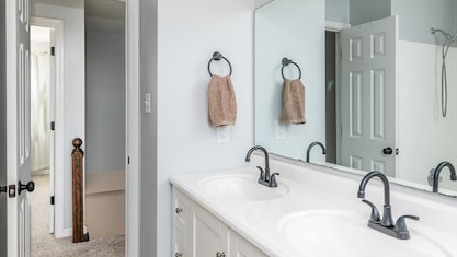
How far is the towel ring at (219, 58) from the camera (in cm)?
209.4
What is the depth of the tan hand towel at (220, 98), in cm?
204.1
